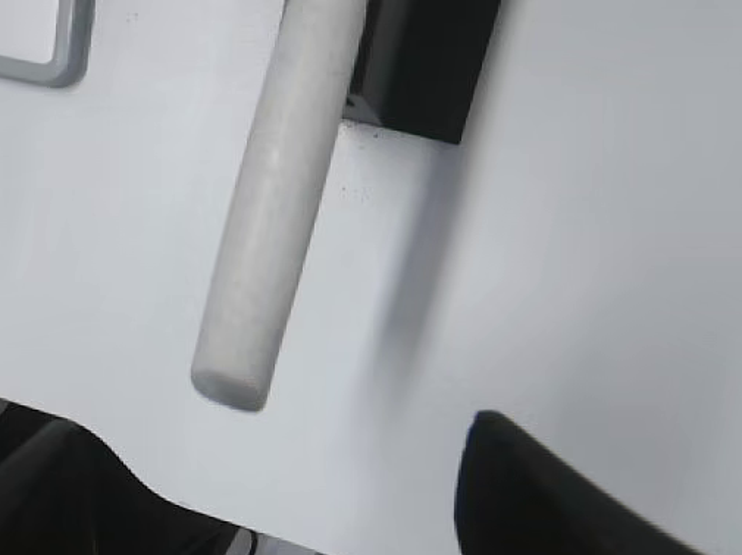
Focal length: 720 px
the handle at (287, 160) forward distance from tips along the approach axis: 5 centimetres.
